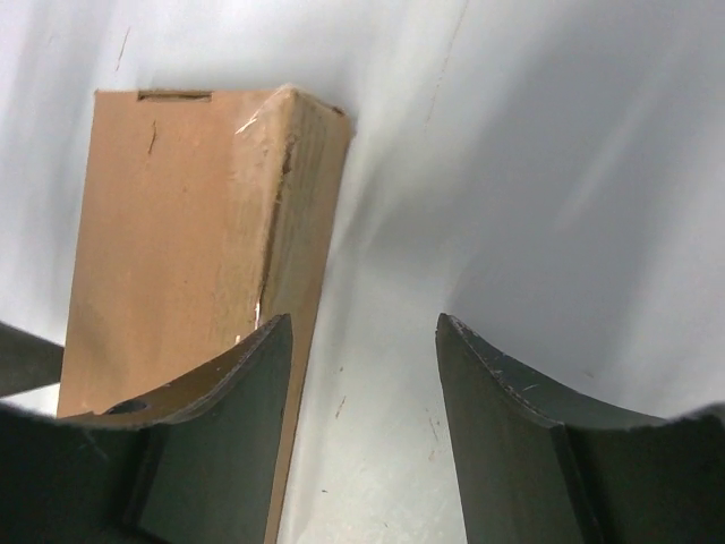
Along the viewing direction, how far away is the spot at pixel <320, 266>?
6.9 inches.
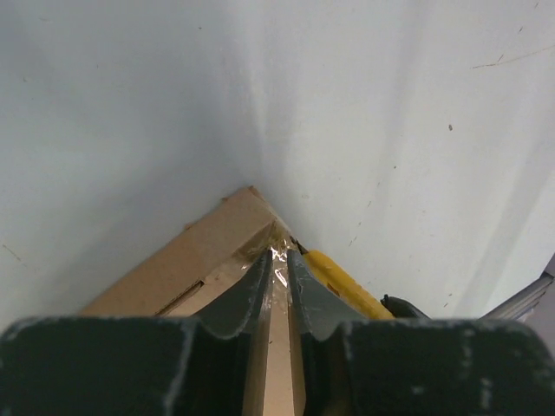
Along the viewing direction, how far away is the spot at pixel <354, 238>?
9.4 inches.
